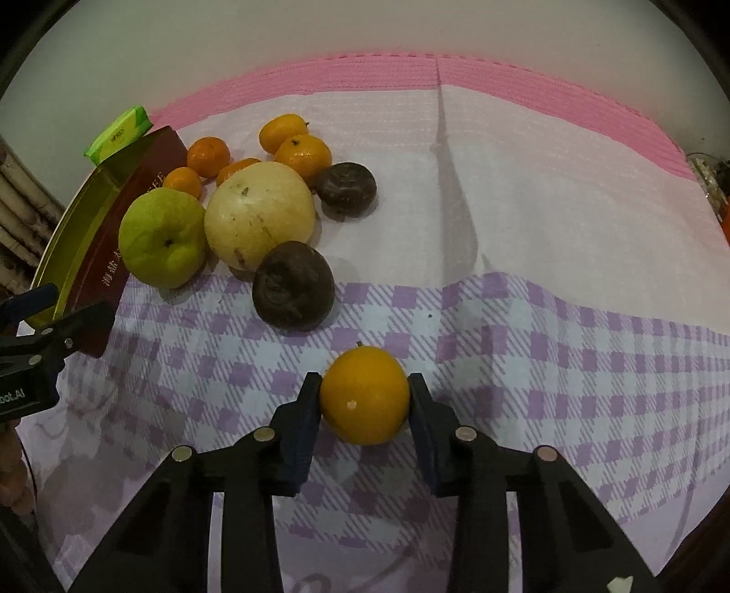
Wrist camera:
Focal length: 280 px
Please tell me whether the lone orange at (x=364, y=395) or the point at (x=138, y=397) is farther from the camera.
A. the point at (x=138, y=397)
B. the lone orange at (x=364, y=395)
A
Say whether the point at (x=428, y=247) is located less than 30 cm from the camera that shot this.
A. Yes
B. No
A
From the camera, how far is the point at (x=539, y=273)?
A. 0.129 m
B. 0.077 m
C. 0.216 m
A
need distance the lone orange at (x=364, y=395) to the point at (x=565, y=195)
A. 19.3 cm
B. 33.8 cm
A
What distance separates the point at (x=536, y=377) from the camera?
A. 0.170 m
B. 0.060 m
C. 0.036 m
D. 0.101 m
D
